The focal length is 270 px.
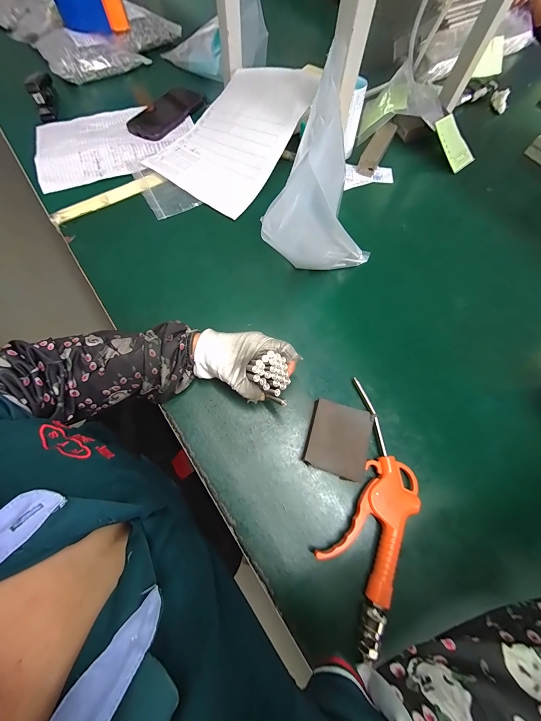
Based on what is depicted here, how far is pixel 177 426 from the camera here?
1.106 ft

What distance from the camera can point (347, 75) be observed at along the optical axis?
37.0cm

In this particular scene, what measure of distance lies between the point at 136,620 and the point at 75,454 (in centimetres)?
14.2

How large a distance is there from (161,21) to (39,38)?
282 millimetres

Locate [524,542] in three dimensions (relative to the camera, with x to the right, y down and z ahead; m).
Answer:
(0.298, 0.213, 0.320)

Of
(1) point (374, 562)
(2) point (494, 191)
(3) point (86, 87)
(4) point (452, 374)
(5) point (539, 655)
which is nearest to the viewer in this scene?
(5) point (539, 655)

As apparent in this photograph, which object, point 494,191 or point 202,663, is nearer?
point 202,663

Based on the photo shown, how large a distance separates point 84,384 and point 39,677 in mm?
220

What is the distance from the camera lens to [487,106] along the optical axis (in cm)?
62.4

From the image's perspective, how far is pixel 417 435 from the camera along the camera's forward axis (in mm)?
347

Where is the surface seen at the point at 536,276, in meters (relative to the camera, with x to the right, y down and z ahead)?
(0.449, -0.143, 0.462)

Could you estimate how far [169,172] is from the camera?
49.0cm

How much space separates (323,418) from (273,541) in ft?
0.47

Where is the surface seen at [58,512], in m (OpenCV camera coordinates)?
(-0.130, 0.093, 0.167)

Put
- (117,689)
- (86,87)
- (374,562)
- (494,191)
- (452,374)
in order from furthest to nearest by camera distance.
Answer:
(86,87), (494,191), (452,374), (374,562), (117,689)

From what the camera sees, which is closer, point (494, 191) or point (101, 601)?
point (101, 601)

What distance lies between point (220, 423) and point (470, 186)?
62.8 centimetres

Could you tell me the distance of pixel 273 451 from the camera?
0.33 meters

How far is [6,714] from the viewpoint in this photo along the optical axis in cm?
11.5

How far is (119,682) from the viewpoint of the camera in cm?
12.6

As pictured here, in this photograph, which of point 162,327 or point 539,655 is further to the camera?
point 162,327

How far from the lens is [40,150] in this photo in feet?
1.67

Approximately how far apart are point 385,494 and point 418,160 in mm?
644
